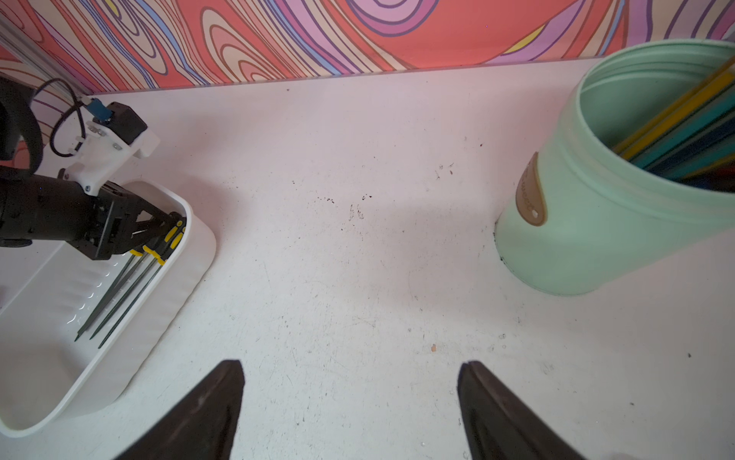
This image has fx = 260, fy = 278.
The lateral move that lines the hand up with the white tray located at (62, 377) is 34.8cm left.
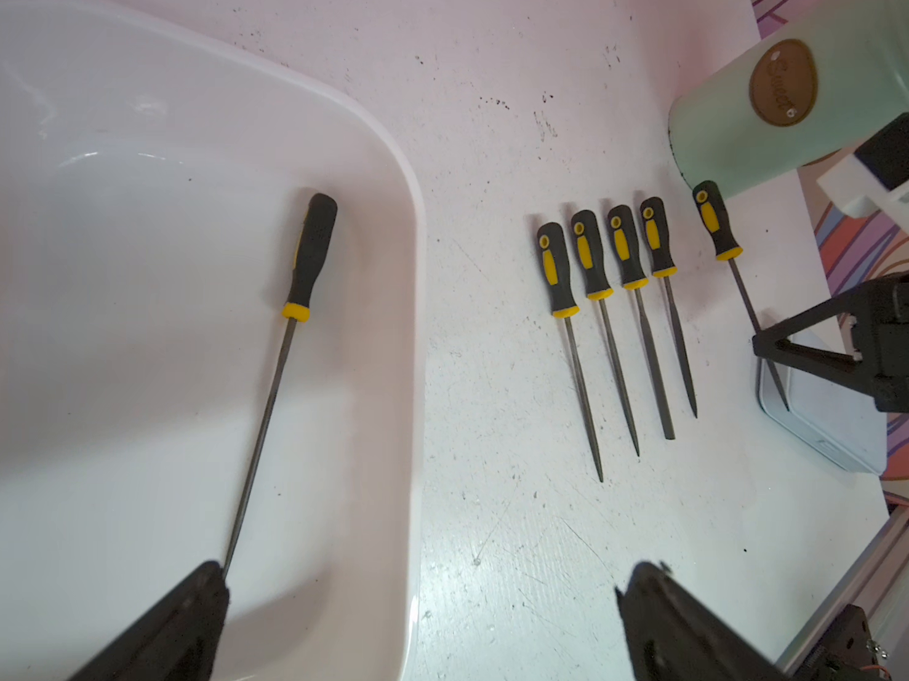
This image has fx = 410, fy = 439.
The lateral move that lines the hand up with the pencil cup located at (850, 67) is 29.2cm right.
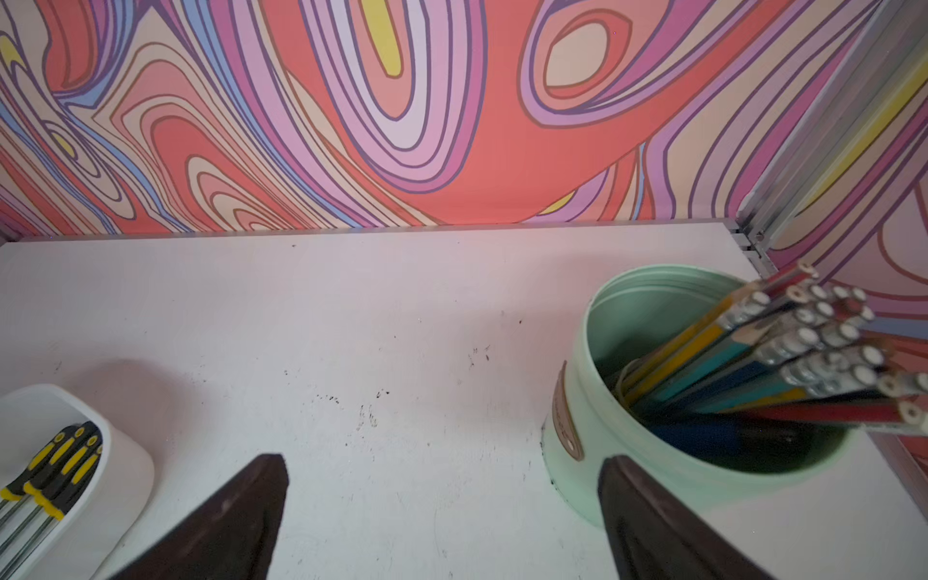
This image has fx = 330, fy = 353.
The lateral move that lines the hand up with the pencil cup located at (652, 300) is 12.2cm right.
